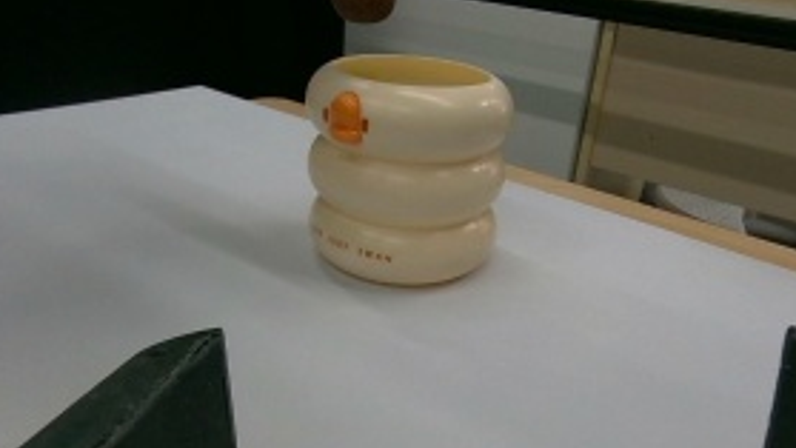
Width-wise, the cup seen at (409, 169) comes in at 9.7 cm.
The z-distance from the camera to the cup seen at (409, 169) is 29.0 cm.
